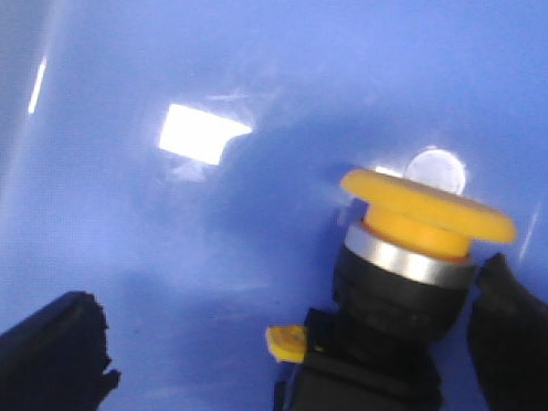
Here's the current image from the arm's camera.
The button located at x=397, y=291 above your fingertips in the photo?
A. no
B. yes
B.

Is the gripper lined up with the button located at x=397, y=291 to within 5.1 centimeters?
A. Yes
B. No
A.

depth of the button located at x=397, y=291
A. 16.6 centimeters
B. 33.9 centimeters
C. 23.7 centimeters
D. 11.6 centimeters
D.

